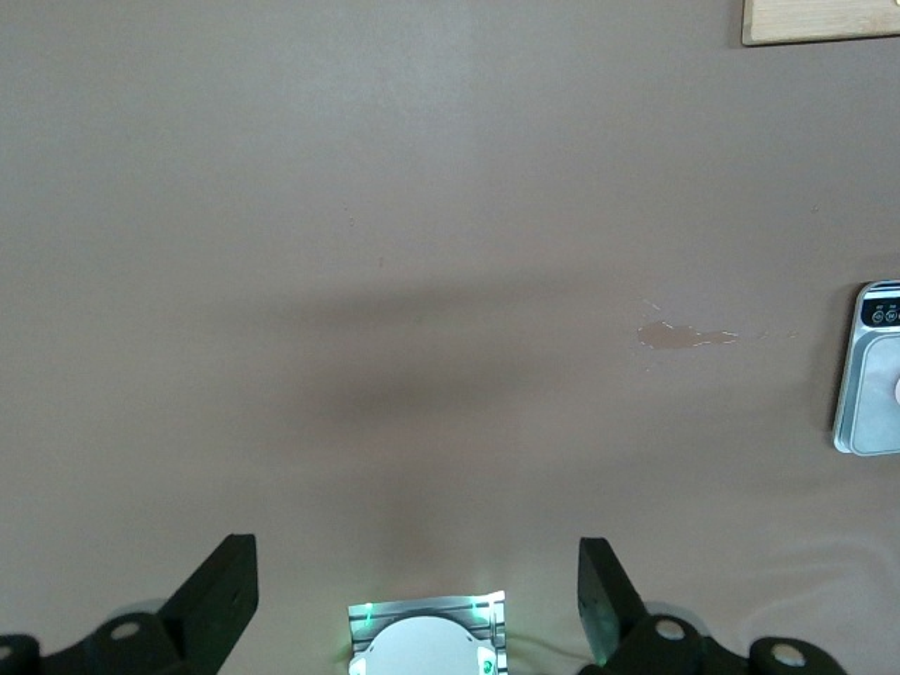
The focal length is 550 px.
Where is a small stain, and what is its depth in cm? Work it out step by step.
Pixel: (657, 336)
Endpoints: (639, 334), (736, 334)
Size in the image = 736 - 639 = 97 px
Real size ~ 10.9 cm
Depth = focal length * real size / size in the image = 550 * 10.9 / 97 = 61.8 cm
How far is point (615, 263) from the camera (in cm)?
55.9
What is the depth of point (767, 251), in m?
0.564
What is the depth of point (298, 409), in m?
0.586
